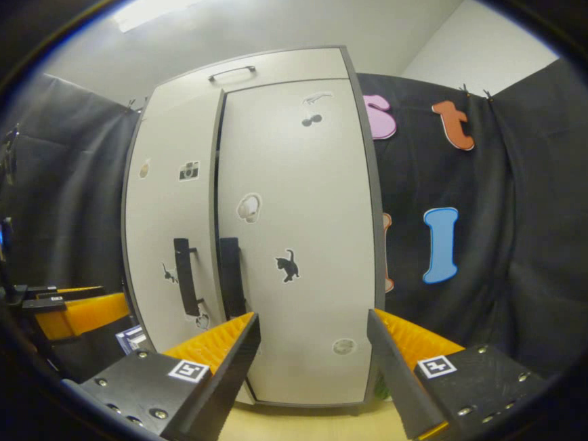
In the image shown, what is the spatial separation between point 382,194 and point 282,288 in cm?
51.6

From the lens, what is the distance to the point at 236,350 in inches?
3.88

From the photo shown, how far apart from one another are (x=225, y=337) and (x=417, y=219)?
70.6cm

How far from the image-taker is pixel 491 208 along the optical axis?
21.82 inches

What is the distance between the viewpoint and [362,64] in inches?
64.75

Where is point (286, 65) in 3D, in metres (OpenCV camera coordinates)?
(-0.029, -0.422, 0.395)

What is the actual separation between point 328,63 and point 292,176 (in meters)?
0.344

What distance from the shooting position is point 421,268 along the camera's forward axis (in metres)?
0.635

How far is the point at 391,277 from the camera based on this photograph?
657mm

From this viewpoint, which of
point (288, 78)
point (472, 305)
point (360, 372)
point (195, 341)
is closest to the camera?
point (195, 341)

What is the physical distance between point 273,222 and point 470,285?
773mm

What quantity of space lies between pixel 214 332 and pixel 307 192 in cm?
26.4

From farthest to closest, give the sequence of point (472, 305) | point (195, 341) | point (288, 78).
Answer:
point (472, 305) → point (288, 78) → point (195, 341)

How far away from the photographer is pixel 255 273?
33.3 cm

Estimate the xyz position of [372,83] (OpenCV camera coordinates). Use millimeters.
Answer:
(327, -683, 723)

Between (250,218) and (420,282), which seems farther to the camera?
(420,282)

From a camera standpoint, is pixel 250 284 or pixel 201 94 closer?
pixel 250 284

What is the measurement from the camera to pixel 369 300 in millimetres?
309

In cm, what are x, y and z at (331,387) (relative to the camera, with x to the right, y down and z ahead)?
(6.6, 38.4, 31.0)

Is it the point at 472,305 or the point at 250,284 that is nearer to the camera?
the point at 250,284

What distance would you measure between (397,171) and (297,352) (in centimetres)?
66.9

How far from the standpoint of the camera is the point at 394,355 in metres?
0.080

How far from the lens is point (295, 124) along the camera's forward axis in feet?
1.147
